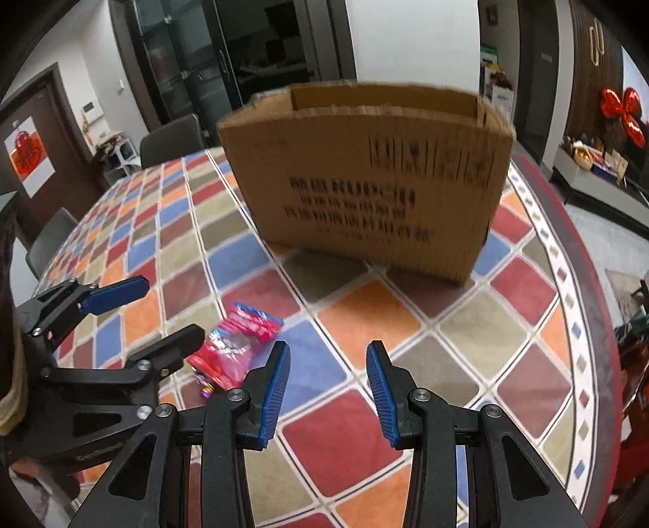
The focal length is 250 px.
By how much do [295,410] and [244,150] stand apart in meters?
0.215

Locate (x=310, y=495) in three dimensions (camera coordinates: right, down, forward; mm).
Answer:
(-12, 154, 130)

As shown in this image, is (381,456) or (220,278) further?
(220,278)

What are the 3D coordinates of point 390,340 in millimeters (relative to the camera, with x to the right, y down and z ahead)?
(51, 49, 197)

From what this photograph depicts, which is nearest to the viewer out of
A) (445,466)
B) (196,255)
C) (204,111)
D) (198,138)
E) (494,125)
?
(445,466)

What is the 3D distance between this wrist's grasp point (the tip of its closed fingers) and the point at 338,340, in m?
0.077

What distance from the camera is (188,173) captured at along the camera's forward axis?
507mm

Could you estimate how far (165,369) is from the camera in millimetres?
103

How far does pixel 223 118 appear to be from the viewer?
130.3 centimetres

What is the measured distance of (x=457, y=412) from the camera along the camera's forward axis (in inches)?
2.81

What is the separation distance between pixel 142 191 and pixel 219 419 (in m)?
0.742

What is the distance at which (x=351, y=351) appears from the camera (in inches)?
7.74

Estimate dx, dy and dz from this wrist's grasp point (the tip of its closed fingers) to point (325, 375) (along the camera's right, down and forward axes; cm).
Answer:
(-0.4, 3.8, 5.9)

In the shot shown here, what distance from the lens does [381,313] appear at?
0.701ft

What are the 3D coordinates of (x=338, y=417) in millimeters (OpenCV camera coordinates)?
(8, 102, 166)

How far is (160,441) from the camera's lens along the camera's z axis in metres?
0.050

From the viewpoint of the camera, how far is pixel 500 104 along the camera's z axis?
193.7 cm

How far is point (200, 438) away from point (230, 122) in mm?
233

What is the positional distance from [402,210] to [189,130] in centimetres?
82.8

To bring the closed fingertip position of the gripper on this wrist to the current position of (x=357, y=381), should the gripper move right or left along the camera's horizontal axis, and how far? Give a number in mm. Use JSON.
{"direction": "right", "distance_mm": 21}

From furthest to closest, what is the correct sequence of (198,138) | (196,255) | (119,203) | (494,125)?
1. (198,138)
2. (119,203)
3. (196,255)
4. (494,125)

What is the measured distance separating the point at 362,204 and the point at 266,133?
0.095 meters

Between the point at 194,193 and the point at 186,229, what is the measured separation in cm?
12.6

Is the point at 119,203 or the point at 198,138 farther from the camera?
the point at 198,138

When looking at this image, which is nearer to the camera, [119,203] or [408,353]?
[408,353]

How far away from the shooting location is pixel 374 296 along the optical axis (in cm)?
22.5

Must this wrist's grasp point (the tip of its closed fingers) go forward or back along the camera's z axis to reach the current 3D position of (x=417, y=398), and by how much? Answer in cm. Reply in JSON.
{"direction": "back", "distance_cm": 5.4}
